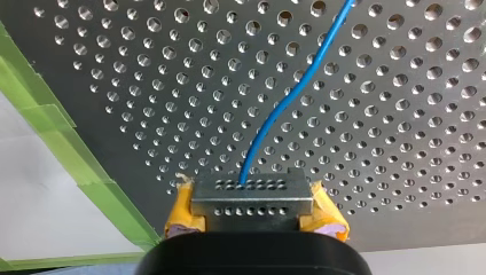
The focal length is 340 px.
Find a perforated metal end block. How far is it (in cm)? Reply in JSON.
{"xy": [260, 205], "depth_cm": 10.6}
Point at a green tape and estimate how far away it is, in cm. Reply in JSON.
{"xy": [25, 89], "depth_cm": 27.2}
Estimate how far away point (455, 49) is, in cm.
20.8
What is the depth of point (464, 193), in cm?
28.7
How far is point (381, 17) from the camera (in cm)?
20.0
